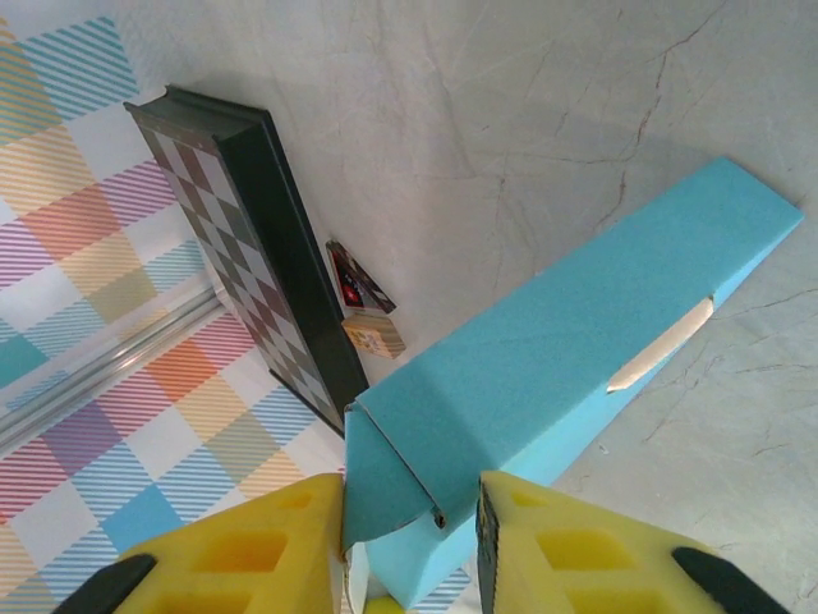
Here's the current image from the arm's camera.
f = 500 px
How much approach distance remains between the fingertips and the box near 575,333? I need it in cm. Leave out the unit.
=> 3.2
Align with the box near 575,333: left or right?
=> right
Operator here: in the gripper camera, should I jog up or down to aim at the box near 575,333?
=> up
